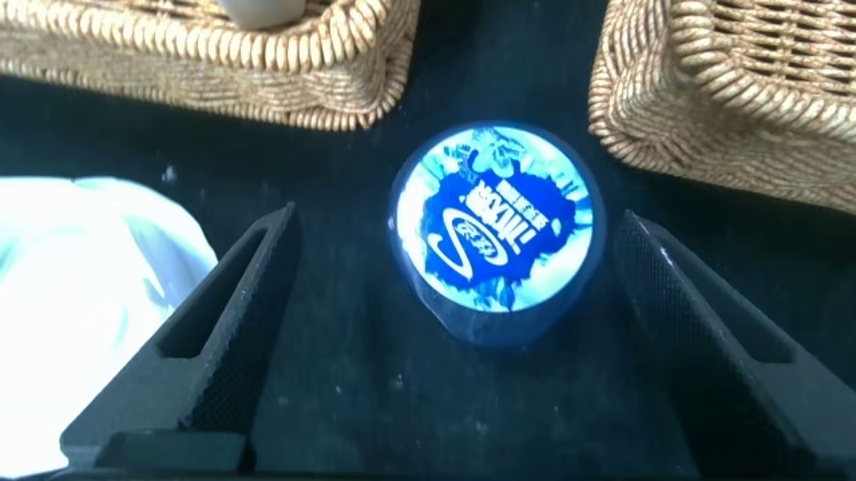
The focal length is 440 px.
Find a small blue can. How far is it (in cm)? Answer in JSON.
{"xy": [498, 222], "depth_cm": 8.7}
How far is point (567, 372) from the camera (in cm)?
16.6
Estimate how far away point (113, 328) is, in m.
0.150
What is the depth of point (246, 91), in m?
0.147
